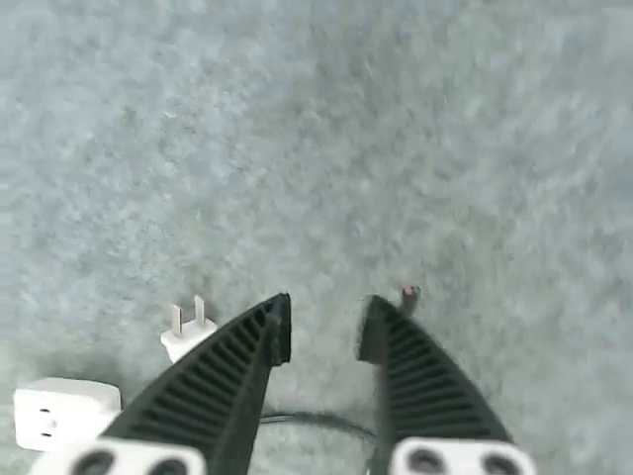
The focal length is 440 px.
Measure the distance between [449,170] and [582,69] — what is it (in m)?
0.065

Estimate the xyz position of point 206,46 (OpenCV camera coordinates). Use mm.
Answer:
(-55, -88, 206)

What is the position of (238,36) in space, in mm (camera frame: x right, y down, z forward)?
(-40, -92, 203)

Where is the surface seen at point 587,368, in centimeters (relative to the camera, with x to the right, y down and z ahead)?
(11.0, 5.5, 18.9)

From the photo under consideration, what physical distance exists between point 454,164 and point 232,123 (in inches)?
3.99

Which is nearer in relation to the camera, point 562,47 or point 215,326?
point 562,47

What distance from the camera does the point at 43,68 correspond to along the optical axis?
219 mm

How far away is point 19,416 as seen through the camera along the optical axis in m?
0.217

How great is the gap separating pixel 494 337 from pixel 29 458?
24.5 cm

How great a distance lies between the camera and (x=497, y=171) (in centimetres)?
19.0

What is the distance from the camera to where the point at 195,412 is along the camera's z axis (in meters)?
0.086

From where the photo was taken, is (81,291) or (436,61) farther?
(81,291)

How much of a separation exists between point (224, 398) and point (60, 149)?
7.32 inches

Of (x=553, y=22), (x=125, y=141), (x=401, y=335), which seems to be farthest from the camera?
(x=125, y=141)

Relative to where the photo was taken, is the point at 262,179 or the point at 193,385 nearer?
the point at 193,385

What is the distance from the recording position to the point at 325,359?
206 millimetres

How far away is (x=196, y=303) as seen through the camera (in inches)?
8.37

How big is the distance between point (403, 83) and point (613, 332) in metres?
0.137

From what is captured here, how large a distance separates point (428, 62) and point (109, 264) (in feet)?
0.576

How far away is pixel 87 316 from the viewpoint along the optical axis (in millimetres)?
222

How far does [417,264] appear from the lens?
0.197m

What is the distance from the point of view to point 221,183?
0.209 m

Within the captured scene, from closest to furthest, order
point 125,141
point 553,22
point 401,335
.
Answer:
point 401,335 < point 553,22 < point 125,141
